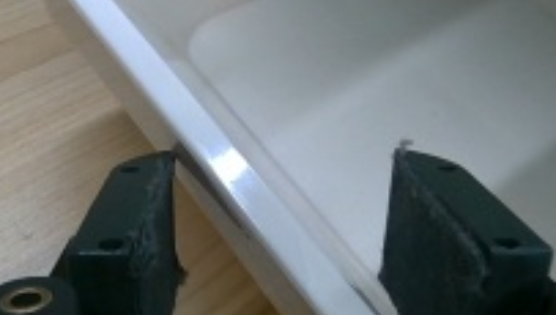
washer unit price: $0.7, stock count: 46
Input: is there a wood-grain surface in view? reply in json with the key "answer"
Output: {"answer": "yes"}
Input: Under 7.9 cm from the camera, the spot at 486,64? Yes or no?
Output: no
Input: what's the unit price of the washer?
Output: $0.7
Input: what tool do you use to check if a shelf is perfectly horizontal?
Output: a spirit level
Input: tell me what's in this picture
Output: two dark gripper jaws are open over the shiny rim of a white, tray-like container beside a light wood surface.
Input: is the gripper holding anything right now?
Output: no, its jaws are open and don't seem to be holding anything.
